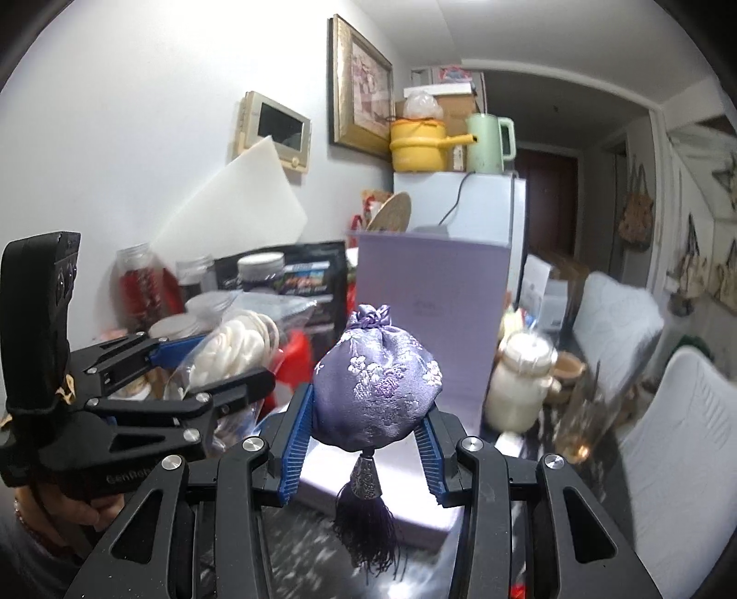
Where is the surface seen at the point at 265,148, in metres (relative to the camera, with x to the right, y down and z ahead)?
(-0.199, -0.340, 0.485)

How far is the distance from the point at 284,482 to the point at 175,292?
429 mm

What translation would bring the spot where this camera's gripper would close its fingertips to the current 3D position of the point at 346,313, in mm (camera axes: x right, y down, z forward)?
(-28, -39, 342)

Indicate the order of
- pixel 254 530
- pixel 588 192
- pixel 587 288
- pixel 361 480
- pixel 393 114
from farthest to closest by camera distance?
pixel 588 192 > pixel 393 114 > pixel 587 288 > pixel 361 480 > pixel 254 530

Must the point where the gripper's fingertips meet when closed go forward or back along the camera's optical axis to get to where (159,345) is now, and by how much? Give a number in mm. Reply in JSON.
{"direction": "forward", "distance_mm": 25}

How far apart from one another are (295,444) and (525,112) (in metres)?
2.827

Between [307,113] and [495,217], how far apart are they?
0.706 meters

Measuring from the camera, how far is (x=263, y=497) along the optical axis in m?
0.060

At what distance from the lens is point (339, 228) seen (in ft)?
2.841

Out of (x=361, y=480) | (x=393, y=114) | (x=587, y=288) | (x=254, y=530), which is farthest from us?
(x=393, y=114)

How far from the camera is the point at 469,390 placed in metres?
0.387

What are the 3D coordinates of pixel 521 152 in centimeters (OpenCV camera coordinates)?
(201.5, -205.2, 274.9)

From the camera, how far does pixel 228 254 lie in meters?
0.466

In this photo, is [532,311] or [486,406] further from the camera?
[532,311]

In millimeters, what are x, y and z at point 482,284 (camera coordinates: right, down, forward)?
(158, -40, 348)

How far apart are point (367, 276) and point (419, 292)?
8.2 cm

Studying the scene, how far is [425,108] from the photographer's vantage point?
779 mm

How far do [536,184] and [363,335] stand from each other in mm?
3861

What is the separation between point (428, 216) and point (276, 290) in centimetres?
81.8

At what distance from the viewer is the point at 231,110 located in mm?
408

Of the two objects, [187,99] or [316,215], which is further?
[316,215]

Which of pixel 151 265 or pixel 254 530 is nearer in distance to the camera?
pixel 254 530

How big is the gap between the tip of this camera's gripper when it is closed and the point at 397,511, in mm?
201

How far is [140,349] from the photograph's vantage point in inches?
5.48

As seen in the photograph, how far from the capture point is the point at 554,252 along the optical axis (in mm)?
1261

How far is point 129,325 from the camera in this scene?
314 mm

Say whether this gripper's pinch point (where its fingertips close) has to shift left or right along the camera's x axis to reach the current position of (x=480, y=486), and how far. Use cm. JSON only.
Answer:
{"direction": "right", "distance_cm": 2.7}
